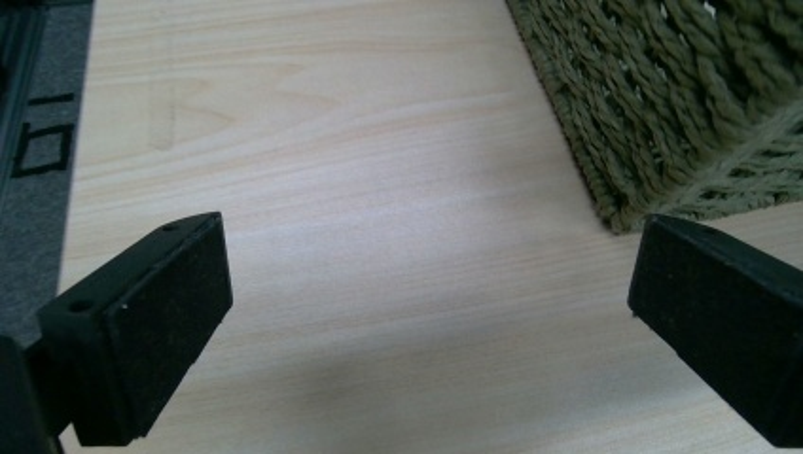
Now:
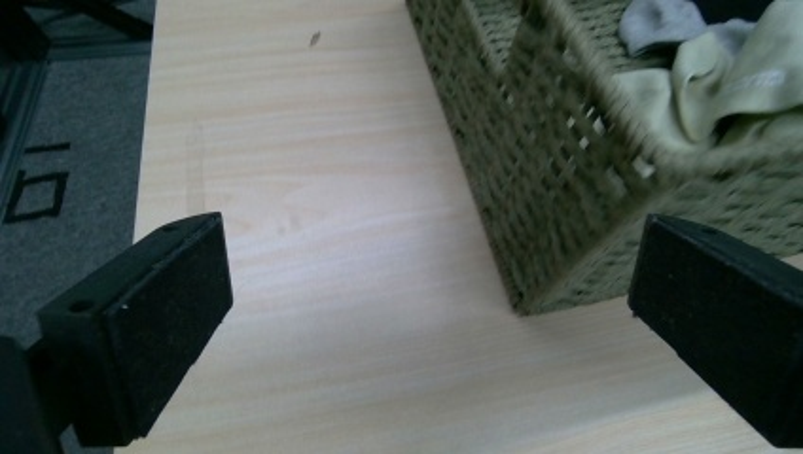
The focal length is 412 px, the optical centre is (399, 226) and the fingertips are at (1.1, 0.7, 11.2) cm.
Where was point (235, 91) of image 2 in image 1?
out of view
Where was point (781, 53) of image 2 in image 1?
out of view
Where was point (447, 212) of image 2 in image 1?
[504, 99]
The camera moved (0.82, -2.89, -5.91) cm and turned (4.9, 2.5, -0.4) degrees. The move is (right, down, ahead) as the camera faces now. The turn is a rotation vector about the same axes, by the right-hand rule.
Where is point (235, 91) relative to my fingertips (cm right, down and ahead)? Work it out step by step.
Match in image 1: out of view, so can't triangulate
Estimated depth ≈ 26.5 cm
Right of the camera = (x - centre x) × depth / focal length = (235 - 399) × 26.5 / 412 = -10.5 cm
Down from the camera = (y - centre y) × depth / focal length = (91 - 226) × 26.5 / 412 = -8.7 cm
From the fingertips = (right, down, depth) - fingertips = (-10.5, -8.7, 26.5) - (1.1, 0.7, 11.2) = (-11.6, -9.4, 15.3) cm
Is that point where the fingertips would close? no
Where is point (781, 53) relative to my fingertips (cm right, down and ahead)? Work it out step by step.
Match in image 1: out of view, so can't triangulate
Estimated depth ≈ 20.1 cm
Right of the camera ≈ 18.8 cm
Down from the camera ≈ -8.5 cm
From the fingertips = (right, down, depth) - fingertips = (18.8, -8.5, 20.1) - (1.1, 0.7, 11.2) = (17.7, -9.2, 8.9) cm
Is that point where the fingertips would close? no
